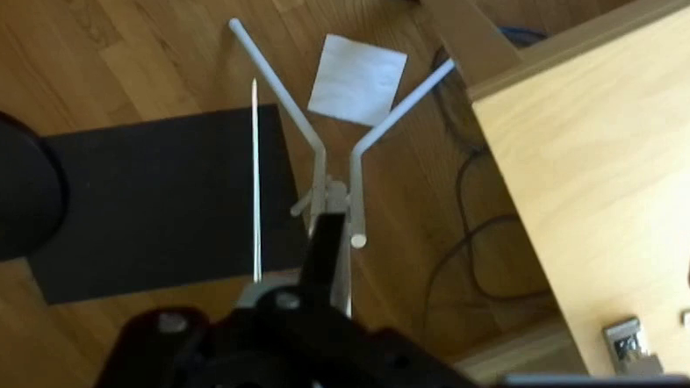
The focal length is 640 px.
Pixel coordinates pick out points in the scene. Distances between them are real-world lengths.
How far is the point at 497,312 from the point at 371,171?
494 millimetres

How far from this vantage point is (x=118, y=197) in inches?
55.89

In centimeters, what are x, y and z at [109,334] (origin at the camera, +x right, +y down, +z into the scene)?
(-55.1, 32.8, 159.9)

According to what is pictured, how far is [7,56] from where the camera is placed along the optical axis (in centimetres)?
127.9

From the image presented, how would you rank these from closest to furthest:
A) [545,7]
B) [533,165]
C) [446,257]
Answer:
[533,165] < [545,7] < [446,257]

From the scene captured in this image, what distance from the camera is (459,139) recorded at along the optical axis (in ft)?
4.393

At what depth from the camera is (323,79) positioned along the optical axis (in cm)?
128.0

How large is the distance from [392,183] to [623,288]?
823 mm

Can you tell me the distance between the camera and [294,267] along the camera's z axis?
150.0 centimetres

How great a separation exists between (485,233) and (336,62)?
0.520 metres

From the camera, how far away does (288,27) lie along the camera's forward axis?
1.234 meters

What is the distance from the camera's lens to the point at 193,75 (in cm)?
128.8

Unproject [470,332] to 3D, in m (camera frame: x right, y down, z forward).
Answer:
(0.312, 0.340, 1.586)

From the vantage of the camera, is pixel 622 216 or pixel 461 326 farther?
pixel 461 326

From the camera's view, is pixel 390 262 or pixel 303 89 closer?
pixel 303 89

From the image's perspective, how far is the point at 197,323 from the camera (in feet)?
0.372

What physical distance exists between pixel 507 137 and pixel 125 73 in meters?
0.970

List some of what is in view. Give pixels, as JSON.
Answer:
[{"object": "hanger", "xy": [255, 178]}]
